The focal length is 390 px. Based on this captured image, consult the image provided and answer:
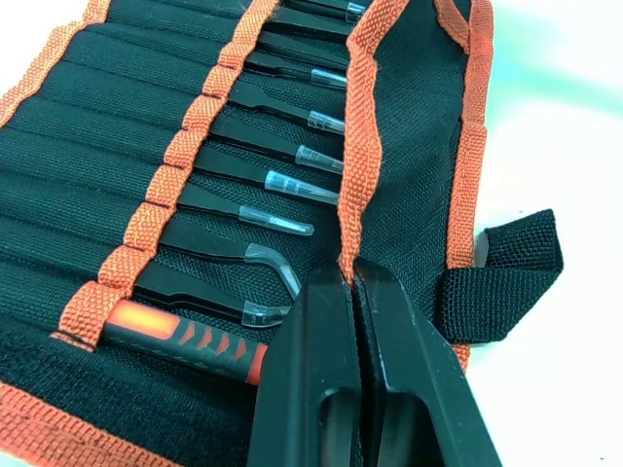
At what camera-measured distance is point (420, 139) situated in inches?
4.98

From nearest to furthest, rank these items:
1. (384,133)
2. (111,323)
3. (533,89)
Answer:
(111,323), (384,133), (533,89)

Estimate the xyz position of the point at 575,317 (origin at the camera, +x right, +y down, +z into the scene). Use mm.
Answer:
(79, 25, 113)

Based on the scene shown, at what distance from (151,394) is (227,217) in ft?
0.170

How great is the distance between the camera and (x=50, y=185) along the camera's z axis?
11.4 cm

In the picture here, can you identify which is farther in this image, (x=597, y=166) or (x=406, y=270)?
(x=597, y=166)

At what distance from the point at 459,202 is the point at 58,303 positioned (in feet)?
0.389

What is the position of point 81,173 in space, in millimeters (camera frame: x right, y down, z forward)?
(-70, -18, 116)

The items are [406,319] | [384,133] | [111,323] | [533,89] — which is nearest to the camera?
[406,319]

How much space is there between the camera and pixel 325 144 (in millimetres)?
131

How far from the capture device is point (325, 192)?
4.74 inches

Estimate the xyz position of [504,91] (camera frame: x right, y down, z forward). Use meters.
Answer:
(0.079, -0.058, 0.156)

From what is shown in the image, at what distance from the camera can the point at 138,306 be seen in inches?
3.73

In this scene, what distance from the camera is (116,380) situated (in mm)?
86

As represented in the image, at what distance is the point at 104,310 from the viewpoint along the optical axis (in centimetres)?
9.1

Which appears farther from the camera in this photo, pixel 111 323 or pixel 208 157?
pixel 208 157

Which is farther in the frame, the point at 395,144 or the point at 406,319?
the point at 395,144

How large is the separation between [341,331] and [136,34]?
14.6cm

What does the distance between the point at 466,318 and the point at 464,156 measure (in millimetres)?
61

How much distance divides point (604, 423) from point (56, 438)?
5.10 inches

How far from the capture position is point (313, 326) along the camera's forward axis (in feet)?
0.213

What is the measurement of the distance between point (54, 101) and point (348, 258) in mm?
117

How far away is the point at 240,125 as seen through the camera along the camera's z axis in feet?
0.429
